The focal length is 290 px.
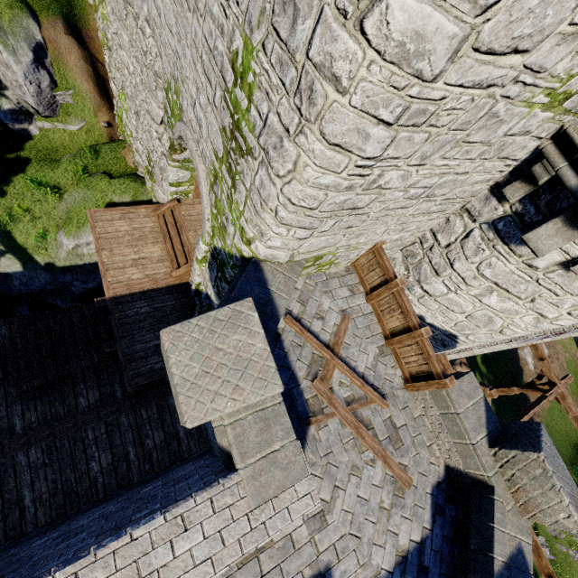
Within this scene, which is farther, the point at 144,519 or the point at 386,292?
the point at 386,292

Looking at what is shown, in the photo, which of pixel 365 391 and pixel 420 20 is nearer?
pixel 420 20

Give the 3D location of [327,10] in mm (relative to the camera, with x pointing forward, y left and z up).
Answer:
(2545, -338, 2453)

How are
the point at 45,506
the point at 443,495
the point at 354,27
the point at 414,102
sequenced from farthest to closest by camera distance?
1. the point at 45,506
2. the point at 443,495
3. the point at 414,102
4. the point at 354,27

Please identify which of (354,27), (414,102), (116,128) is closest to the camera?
(354,27)

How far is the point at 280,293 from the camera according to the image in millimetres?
5438

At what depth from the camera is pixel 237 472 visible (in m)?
4.13

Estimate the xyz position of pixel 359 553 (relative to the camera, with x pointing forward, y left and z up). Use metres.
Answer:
(5.24, -1.29, -4.79)

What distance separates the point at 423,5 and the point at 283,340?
209 inches

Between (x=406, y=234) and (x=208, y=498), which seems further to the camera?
(x=406, y=234)

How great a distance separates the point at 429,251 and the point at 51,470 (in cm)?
1234

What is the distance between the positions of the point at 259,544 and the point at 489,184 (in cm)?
730

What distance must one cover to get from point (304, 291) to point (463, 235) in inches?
151

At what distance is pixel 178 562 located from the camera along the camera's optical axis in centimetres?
354

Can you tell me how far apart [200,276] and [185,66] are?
5.31 m

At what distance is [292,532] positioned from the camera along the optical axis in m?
4.98

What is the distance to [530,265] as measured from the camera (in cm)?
590

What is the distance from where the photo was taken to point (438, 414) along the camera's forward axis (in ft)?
21.0

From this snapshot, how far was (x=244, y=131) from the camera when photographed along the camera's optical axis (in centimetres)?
447

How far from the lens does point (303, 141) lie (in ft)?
11.0

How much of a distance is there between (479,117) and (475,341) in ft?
23.9

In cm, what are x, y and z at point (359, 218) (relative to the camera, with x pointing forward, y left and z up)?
(494, -121, 121)

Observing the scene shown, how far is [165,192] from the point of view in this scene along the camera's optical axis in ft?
33.9
